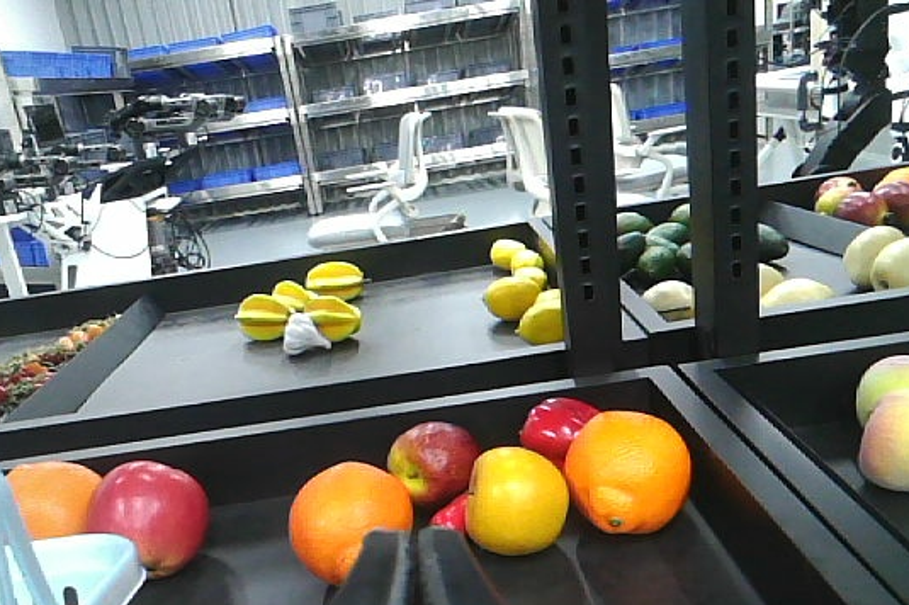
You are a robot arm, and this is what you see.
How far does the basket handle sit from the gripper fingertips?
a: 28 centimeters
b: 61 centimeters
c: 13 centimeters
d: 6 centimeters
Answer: a
